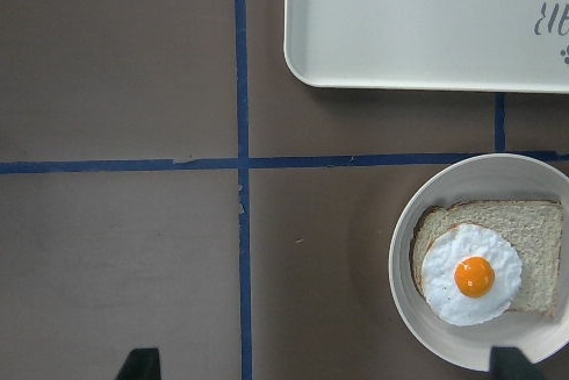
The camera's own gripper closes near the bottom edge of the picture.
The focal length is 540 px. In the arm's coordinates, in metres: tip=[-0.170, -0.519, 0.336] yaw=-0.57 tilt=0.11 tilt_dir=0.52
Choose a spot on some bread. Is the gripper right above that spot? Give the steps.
Bread: pixel (528, 224)
Going straight down, the gripper lands at: (277, 223)
Error right in the image ≈ 0.230 m
Error up in the image ≈ -0.006 m
Image right, in the arm's axes = (cos(yaw), sin(yaw)) = (cos(-0.57), sin(-0.57)) = (0.842, -0.540)
Image up, in the arm's axes = (-sin(yaw), cos(yaw)) = (0.540, 0.842)
Move = error right × image right + error up × image up = 0.230 × (0.842, -0.540) + (-0.006) × (0.540, 0.842) = (0.190, -0.129) m
Goal = tip + move = (-0.170, -0.519) + (0.190, -0.129) = (0.020, -0.648) m
Distance to move = √(0.190² + (-0.129)²) = 0.230 m
Lined up (within 0.02 m)? 0.230 ≥ 0.02, so no
